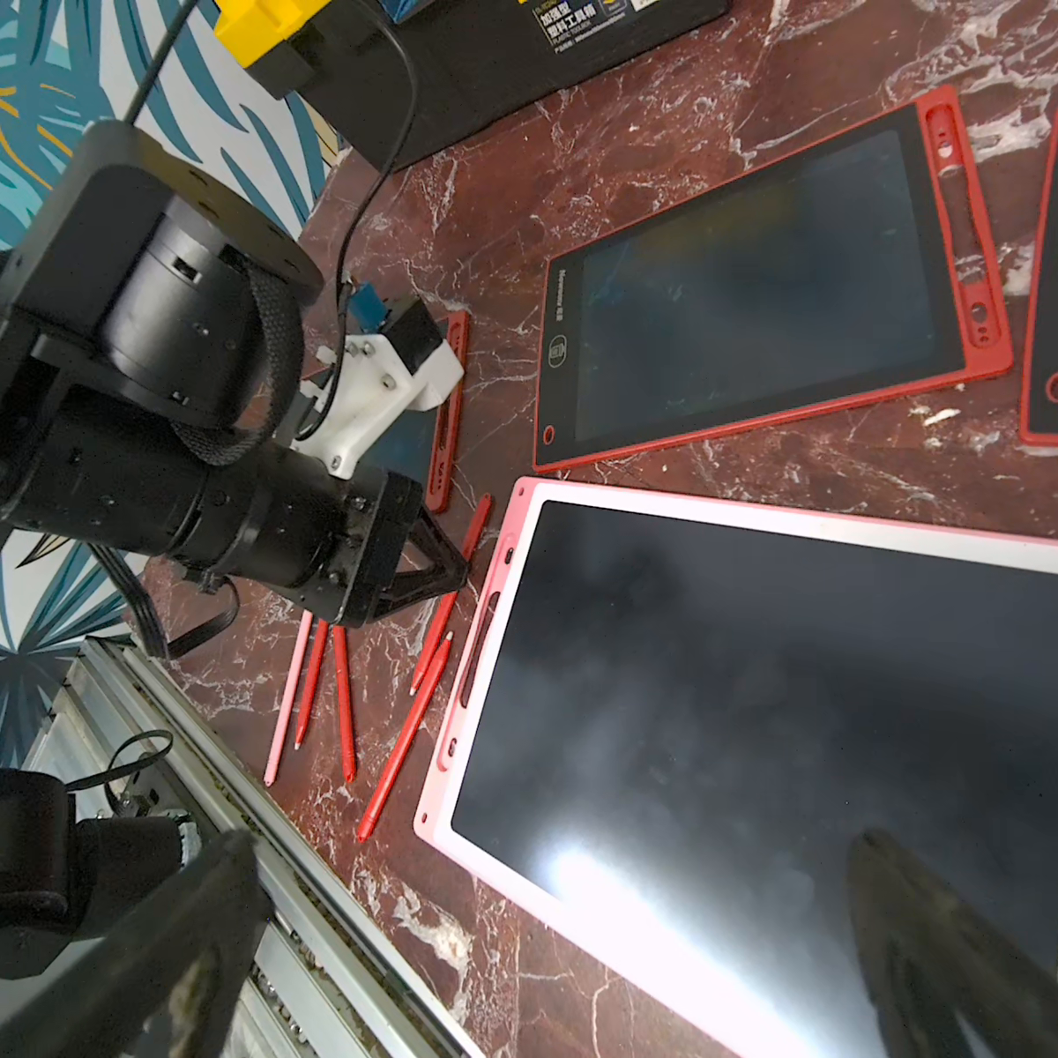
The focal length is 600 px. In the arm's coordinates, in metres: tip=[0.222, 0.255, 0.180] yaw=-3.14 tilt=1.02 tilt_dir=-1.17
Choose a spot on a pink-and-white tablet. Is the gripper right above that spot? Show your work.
Pink-and-white tablet: pixel (741, 681)
Where the gripper would land: (783, 838)
Offset right in the image ≈ -0.008 m
Offset up in the image ≈ 0.054 m
Image right, in the arm's axes = (cos(yaw), sin(yaw)) = (cos(-3.14), sin(-3.14)) = (-1.000, -0.002)
Image up, in the arm's axes = (-sin(yaw), cos(yaw)) = (0.002, -1.000)
Move = offset right * image right + offset up * image up = -0.008 * (-1.000, -0.002) + 0.054 * (0.002, -1.000) = (0.008, -0.054) m
Target = tip + move = (0.222, 0.255) + (0.008, -0.054) = (0.230, 0.201) m
Distance to move = sqrt(0.008^2 + (-0.054)^2) = 0.055 m
Lined up (within 0.02 m)? 0.055 >= 0.02, so no
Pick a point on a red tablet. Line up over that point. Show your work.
Red tablet: pixel (806, 292)
Where the gripper would land: (783, 838)
Offset right in the image ≈ 0.046 m
Offset up in the image ≈ 0.219 m
Image right, in the arm's axes = (cos(yaw), sin(yaw)) = (cos(-3.14), sin(-3.14)) = (-1.000, -0.002)
Image up, in the arm's axes = (-sin(yaw), cos(yaw)) = (0.002, -1.000)
Move = offset right * image right + offset up * image up = 0.046 * (-1.000, -0.002) + 0.219 * (0.002, -1.000) = (-0.046, -0.219) m
Target = tip + move = (0.222, 0.255) + (-0.046, -0.219) = (0.176, 0.036) m
Distance to move = sqrt((-0.046)^2 + (-0.219)^2) = 0.224 m
Already lined up (within 0.02 m)? 0.224 >= 0.02, so no
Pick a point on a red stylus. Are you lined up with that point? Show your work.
Red stylus: pixel (442, 655)
Where the gripper would land: (783, 838)
Offset right in the image ≈ -0.174 m
Offset up in the image ≈ 0.083 m
Image right, in the arm's axes = (cos(yaw), sin(yaw)) = (cos(-3.14), sin(-3.14)) = (-1.000, -0.002)
Image up, in the arm's axes = (-sin(yaw), cos(yaw)) = (0.002, -1.000)
Move = offset right * image right + offset up * image up = -0.174 * (-1.000, -0.002) + 0.083 * (0.002, -1.000) = (0.174, -0.083) m
Target = tip + move = (0.222, 0.255) + (0.174, -0.083) = (0.396, 0.172) m
Distance to move = sqrt(0.174^2 + (-0.083)^2) = 0.193 m
Lined up (within 0.02 m)? 0.193 >= 0.02, so no
